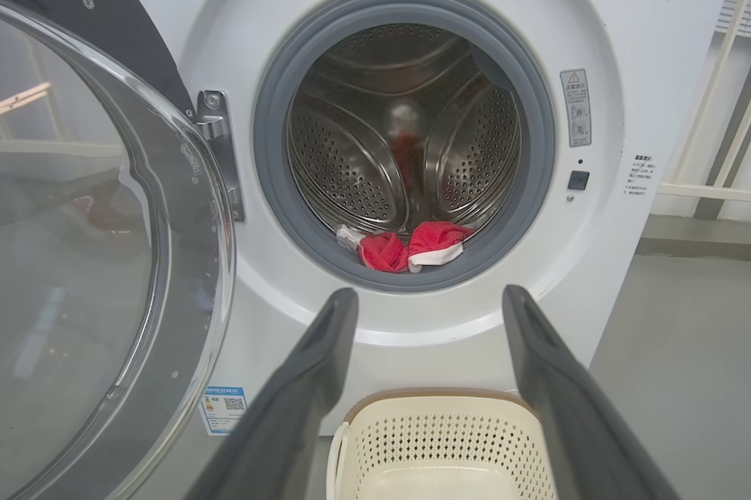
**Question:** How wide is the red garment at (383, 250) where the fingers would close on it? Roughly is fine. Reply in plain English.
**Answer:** The width of the red garment at (383, 250) is 7 centimeters.

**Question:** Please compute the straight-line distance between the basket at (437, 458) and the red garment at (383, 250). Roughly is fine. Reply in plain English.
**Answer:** The segment joining the basket at (437, 458) and the red garment at (383, 250) has a length of 35 centimeters.

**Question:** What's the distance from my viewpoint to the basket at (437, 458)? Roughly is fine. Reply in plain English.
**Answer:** From where the picture was taken, the basket at (437, 458) is about 58 centimeters away.

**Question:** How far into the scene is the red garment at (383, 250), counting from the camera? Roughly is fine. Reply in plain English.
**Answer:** Along the camera's viewing axis, the red garment at (383, 250) is 51 centimeters out.

